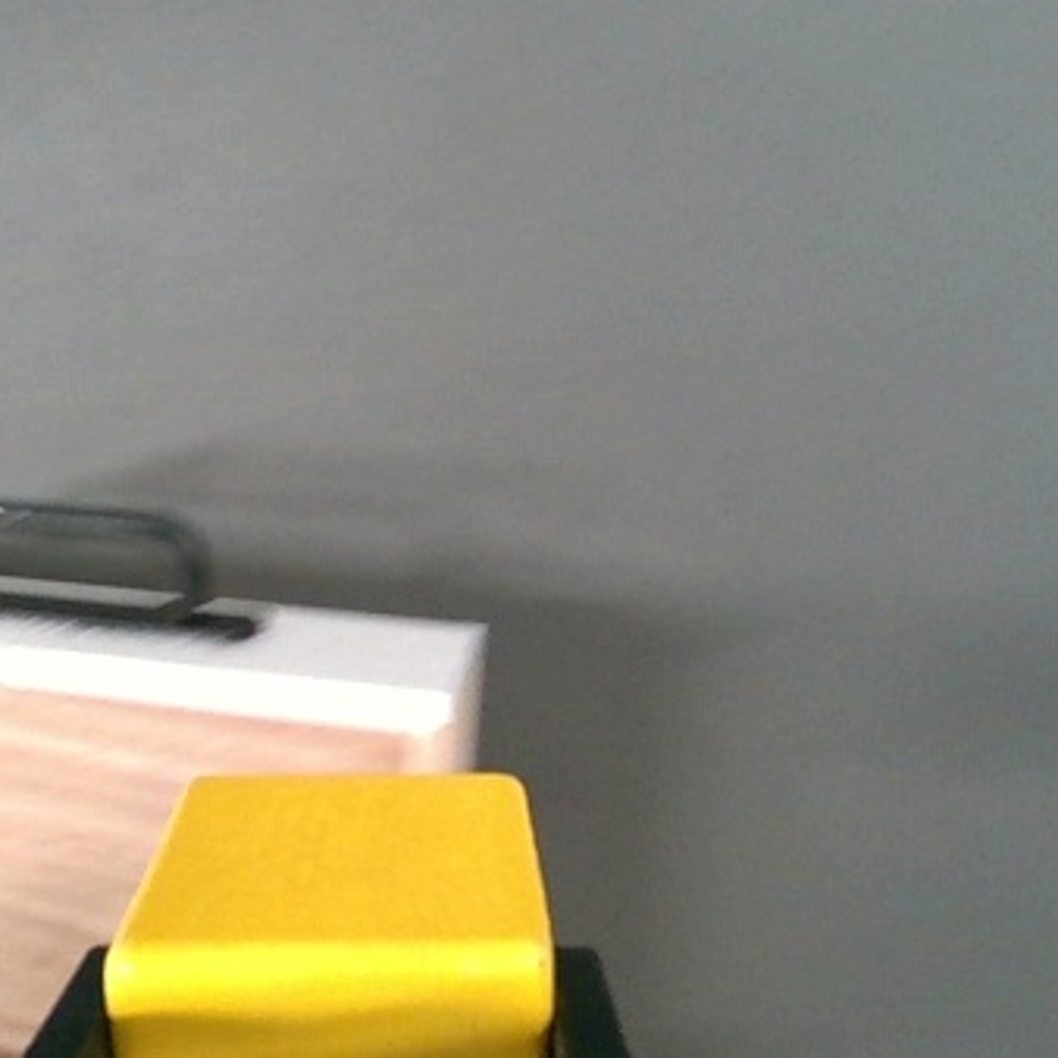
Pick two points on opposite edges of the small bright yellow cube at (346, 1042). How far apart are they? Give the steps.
Physical size ≈ 4.7 cm
Edges: (114, 1042), (546, 1042)
Size in the image = 546 - 114 = 432 px
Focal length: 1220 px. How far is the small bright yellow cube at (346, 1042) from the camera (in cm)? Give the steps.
Depth = focal length × physical size / size in the image = 1220 × 4.7 / 432 = 13.3 cm
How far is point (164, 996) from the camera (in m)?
0.131
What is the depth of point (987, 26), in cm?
41.0
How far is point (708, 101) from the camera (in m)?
0.430
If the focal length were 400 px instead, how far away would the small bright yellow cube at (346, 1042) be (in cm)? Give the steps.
Depth = focal length × physical size / size in the image = 400 × 4.7 / 432 = 4.4 cm
